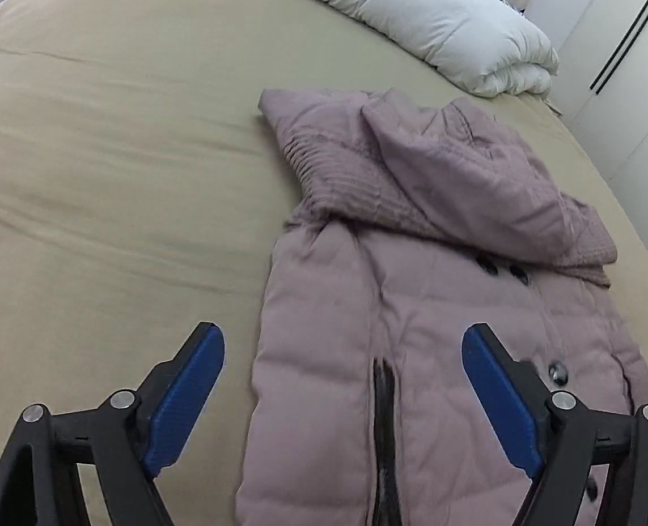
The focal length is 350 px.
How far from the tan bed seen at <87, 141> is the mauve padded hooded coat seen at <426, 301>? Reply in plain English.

Somewhere around 0.359 m.

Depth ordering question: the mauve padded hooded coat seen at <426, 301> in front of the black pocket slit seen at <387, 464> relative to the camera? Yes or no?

no

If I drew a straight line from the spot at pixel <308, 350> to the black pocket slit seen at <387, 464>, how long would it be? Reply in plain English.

They're about 0.090 m apart.

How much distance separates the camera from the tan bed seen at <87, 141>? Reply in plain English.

Maybe 0.283 m.

